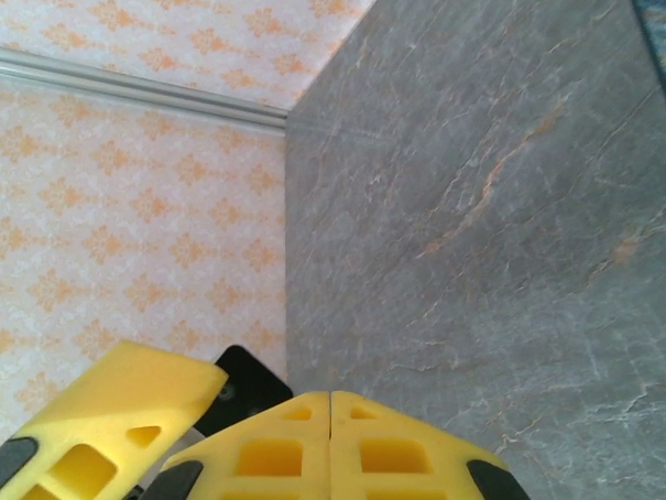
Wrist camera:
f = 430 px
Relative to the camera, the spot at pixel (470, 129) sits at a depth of 34.9 cm.
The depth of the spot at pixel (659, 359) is 21.6 cm.
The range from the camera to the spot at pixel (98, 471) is 8.9 cm.
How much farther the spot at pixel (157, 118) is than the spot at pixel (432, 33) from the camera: 32.3 cm.
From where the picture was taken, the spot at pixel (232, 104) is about 76.1 cm away.
